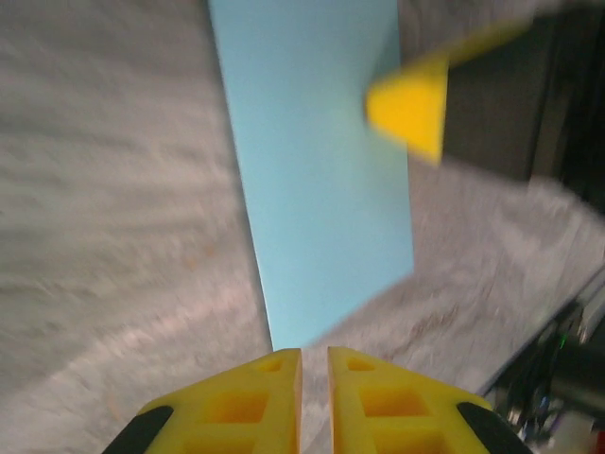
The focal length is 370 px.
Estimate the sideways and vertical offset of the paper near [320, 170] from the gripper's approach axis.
Go 0.3 centimetres right and 2.7 centimetres up.

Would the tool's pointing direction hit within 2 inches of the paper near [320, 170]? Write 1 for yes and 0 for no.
1

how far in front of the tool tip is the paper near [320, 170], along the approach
8.0 centimetres more.

